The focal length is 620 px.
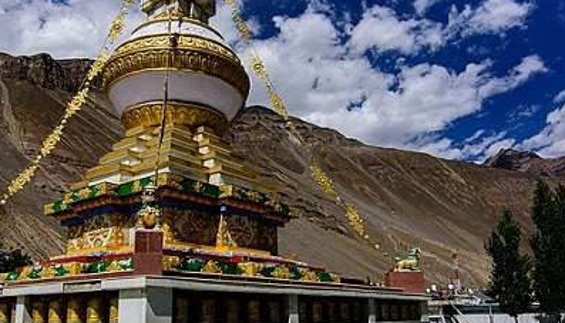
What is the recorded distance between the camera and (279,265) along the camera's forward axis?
13.4 m

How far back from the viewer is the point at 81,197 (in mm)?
14749

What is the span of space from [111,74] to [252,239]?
626 centimetres

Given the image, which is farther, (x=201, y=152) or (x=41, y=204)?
(x=41, y=204)

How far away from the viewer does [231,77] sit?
1745 centimetres

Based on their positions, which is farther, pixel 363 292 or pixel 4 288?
pixel 363 292

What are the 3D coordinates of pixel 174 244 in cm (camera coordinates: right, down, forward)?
(-239, 181, 1351)

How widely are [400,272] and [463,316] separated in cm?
2323

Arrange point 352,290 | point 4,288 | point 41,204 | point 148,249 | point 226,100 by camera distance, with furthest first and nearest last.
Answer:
point 41,204 > point 226,100 > point 352,290 > point 4,288 > point 148,249

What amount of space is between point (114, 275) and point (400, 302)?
9.84m

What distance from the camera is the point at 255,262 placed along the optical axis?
46.1ft

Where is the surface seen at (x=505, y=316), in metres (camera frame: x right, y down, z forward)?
(12.54, 8.73, 36.30)

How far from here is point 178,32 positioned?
55.6 feet

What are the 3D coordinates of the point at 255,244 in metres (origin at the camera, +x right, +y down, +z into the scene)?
(-0.71, 2.08, 15.75)

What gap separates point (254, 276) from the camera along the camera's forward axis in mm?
12025

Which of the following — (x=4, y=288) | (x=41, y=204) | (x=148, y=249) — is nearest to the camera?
(x=148, y=249)

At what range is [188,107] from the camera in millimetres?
16813

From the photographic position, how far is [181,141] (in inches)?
621

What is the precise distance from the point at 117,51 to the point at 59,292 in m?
8.16

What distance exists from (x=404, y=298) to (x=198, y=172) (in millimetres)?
7025

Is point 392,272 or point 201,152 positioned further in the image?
point 392,272

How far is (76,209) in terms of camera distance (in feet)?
49.5

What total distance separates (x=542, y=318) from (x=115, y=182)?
27751mm
